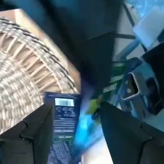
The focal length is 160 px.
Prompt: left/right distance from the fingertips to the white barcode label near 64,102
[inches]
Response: Left by 0.5 in.

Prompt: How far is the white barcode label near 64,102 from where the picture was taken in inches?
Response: About 10.2 in.

